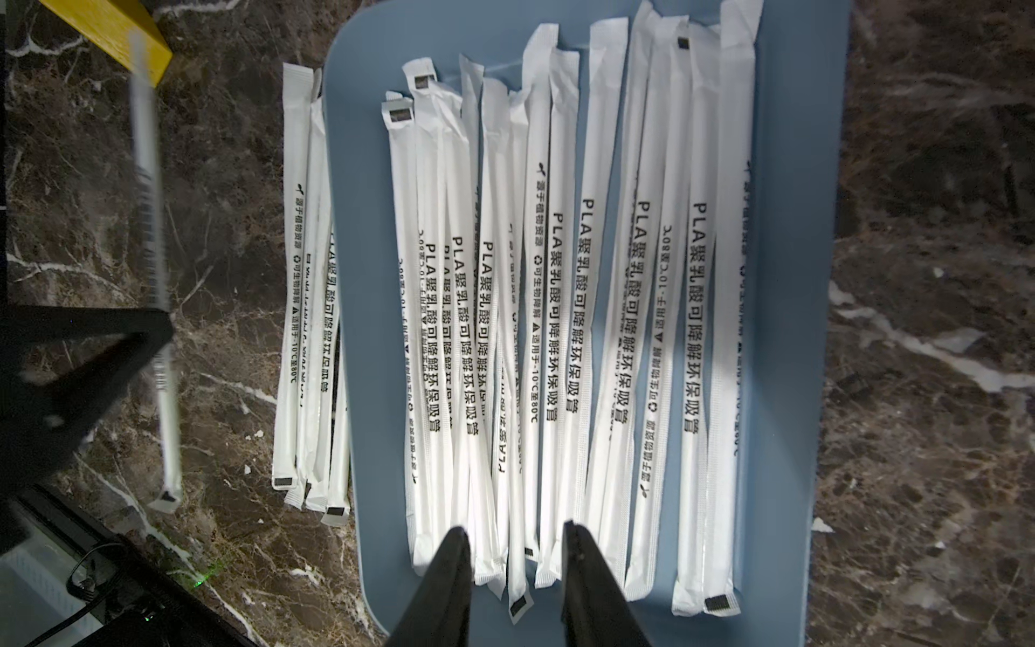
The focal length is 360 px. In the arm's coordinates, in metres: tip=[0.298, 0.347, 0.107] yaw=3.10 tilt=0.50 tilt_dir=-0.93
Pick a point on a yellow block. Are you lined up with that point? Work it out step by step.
Yellow block: pixel (105, 21)
Where the gripper would land: (570, 433)
Error right in the picture ≈ -0.286 m
Error up in the picture ≈ 0.215 m
Picture right, in the arm's axes = (cos(yaw), sin(yaw)) = (cos(3.10), sin(3.10)) = (-0.999, 0.042)
Picture up, in the arm's axes = (-sin(yaw), cos(yaw)) = (-0.042, -0.999)
Move = error right * picture right + error up * picture up = -0.286 * (-0.999, 0.042) + 0.215 * (-0.042, -0.999) = (0.277, -0.227) m
Goal = tip + move = (0.298, 0.347) + (0.277, -0.227) = (0.575, 0.120) m
Distance to move = sqrt(0.277^2 + (-0.227)^2) = 0.358 m
Lined up (within 0.02 m)? 0.358 >= 0.02, so no
